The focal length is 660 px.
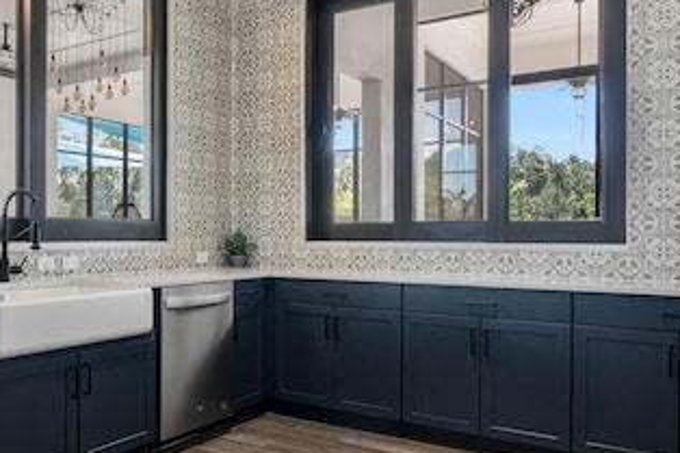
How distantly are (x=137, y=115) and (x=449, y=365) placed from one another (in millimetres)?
2455

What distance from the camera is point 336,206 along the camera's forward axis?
4.51 meters

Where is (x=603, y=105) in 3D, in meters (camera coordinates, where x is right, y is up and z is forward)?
(1.31, 0.61, 3.70)

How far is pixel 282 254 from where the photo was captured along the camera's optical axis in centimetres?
448

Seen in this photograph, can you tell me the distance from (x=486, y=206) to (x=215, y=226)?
5.79ft

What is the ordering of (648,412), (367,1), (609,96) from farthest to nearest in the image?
(367,1) > (609,96) > (648,412)

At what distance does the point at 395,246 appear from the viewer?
415 cm

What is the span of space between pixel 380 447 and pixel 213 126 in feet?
7.81

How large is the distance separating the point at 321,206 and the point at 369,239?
42cm

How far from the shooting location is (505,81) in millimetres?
3900

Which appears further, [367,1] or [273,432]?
[367,1]

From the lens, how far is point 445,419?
3.51 metres

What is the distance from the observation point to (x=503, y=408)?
11.1ft

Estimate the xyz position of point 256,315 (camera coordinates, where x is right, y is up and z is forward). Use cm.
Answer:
(-51, -54, 391)

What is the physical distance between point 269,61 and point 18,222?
7.01ft

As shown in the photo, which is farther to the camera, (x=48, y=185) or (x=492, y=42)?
(x=492, y=42)

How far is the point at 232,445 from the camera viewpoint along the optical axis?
3.38m

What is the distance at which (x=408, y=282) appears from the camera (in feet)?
11.9

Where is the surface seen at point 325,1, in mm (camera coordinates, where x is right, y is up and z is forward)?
(-125, 1516, 4597)

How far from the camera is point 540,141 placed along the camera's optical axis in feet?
12.8

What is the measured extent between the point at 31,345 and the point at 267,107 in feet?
8.69

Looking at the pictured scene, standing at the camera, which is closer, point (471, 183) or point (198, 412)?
point (198, 412)

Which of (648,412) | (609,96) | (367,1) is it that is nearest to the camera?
(648,412)
